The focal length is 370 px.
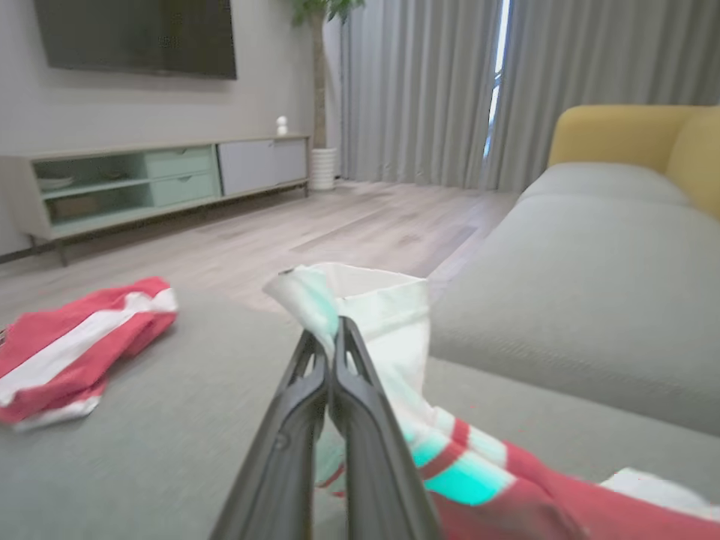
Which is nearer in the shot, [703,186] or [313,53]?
[703,186]

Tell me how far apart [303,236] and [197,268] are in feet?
2.14

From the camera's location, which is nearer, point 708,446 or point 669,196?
point 708,446

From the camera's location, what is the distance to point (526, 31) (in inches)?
118.36

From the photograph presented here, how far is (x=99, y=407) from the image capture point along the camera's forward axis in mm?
281

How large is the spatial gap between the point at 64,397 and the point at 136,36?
2350 millimetres

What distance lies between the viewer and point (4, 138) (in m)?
1.55

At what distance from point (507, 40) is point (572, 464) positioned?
11.663 ft

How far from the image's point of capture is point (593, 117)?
2.28m

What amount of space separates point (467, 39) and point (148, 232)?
290.0 cm

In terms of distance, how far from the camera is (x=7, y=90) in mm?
1535

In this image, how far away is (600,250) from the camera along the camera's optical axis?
2.391ft

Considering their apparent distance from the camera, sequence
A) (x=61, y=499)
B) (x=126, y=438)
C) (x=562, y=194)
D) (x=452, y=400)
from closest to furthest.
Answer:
(x=61, y=499)
(x=126, y=438)
(x=452, y=400)
(x=562, y=194)

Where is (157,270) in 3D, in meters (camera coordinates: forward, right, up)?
(1.611, -0.922, 0.000)

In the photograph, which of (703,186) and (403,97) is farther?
(403,97)

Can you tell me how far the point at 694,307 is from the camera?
518 millimetres

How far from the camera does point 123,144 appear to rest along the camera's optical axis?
2.05m

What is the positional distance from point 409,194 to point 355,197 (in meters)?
0.48

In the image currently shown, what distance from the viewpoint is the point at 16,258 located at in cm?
167.4

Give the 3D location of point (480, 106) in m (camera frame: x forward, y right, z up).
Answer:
(3.303, 1.000, 1.362)

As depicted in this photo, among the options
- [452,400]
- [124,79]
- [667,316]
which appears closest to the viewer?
[452,400]

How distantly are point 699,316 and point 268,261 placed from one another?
148.7 cm

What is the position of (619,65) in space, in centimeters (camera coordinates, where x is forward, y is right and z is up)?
(280.2, 181.9, 143.2)
